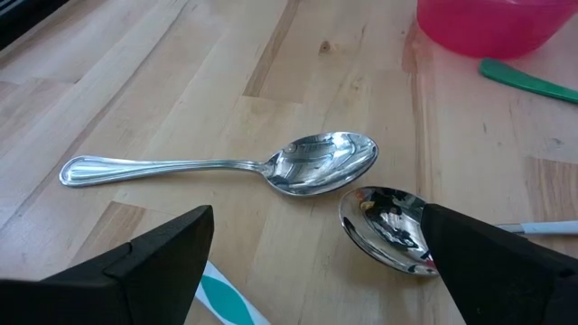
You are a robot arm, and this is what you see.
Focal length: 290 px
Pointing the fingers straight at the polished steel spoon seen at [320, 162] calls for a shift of 5 mm right and 4 mm up.
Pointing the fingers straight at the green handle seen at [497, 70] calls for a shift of 138 mm right and 48 mm up.
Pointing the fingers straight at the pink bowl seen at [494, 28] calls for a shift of 122 mm right and 75 mm up.
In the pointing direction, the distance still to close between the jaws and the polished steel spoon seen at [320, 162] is 48 mm.
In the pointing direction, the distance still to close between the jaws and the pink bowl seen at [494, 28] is 112 mm.
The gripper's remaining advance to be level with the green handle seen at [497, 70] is 124 mm.
